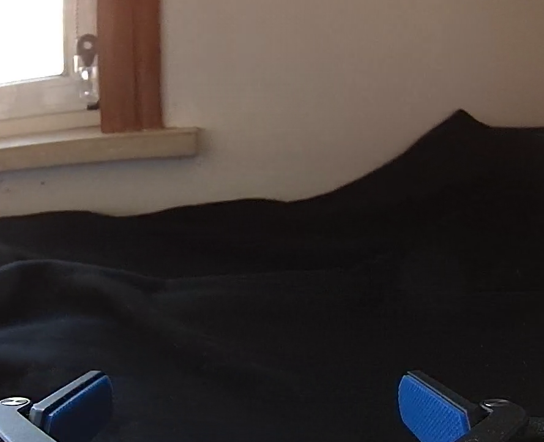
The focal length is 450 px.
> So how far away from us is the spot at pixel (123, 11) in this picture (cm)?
I'd estimate 47.2 cm.
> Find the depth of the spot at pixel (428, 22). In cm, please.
I'd say 54.1 cm.
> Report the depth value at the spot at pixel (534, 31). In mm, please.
560 mm, roughly.
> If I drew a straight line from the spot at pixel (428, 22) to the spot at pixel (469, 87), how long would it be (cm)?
I'd say 10.4 cm.
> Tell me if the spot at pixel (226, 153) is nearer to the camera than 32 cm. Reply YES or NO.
NO
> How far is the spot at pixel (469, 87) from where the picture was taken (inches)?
That's 22.6 in.
